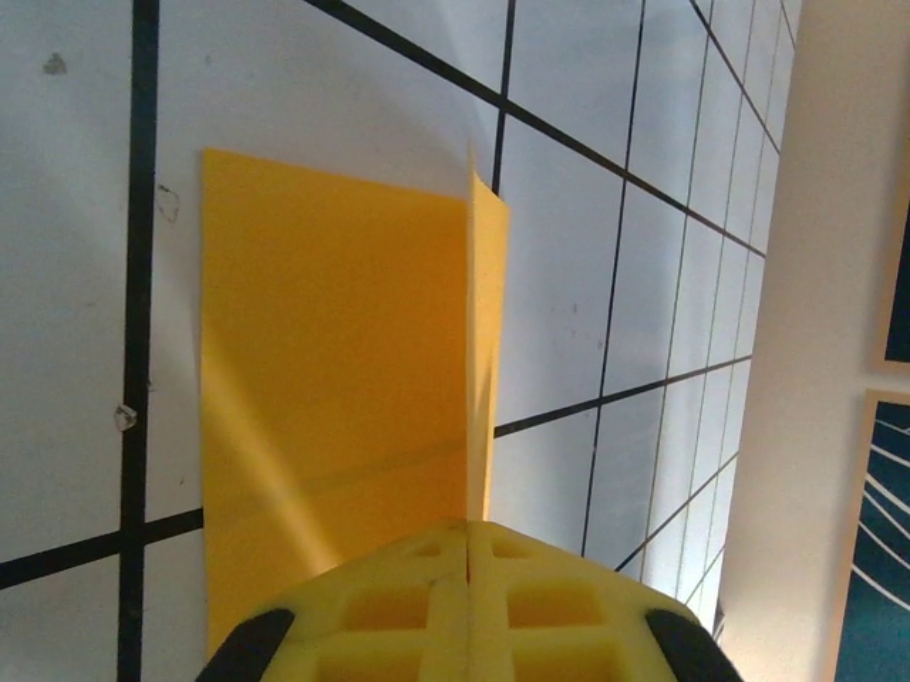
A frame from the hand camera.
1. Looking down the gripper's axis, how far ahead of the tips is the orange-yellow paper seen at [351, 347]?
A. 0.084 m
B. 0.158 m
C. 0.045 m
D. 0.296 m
C
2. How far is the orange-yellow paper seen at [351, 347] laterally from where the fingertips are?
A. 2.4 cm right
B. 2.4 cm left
B
